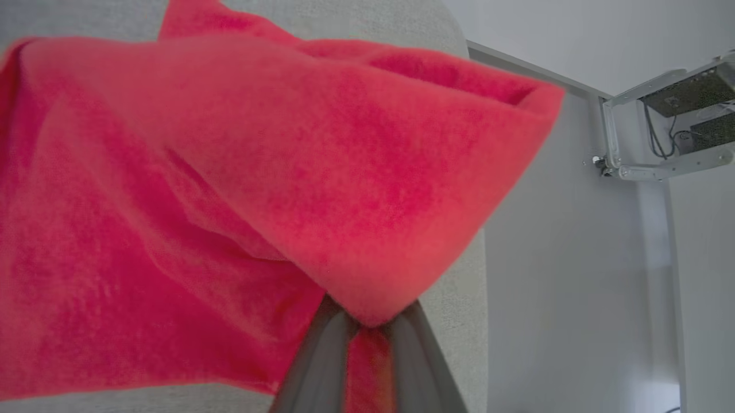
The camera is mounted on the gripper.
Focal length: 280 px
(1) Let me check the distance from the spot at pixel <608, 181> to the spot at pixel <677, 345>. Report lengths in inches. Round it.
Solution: Estimated: 21 inches.
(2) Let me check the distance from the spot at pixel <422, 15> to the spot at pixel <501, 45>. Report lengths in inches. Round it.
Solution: Estimated: 20 inches.
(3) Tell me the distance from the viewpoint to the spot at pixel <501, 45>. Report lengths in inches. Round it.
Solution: 27 inches, roughly.
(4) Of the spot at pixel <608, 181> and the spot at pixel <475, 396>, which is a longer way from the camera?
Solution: I'd go with the spot at pixel <608, 181>.
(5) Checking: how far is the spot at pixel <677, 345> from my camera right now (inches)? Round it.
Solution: 31 inches.
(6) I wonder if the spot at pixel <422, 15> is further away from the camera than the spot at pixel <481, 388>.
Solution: Yes.
